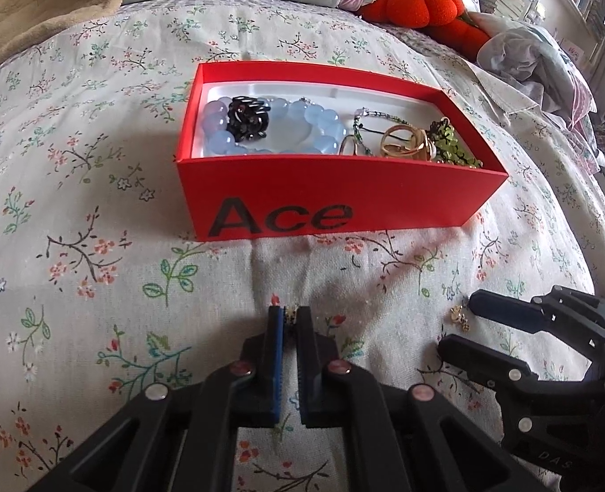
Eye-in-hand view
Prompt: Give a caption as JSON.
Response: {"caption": "A red box of jewelry on a floral cloth, with black grippers in front"}

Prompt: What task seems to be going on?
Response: A gripper seems to be picking up small pieces of jewelry to put in a box.

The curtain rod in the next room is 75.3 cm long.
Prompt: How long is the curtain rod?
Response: The curtain rod is 75.3 cm long.

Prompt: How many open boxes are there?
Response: There is one open box.

Prompt: 8 cm — is the spot at pixel (337, 167) closer than that to the camera?
Response: No

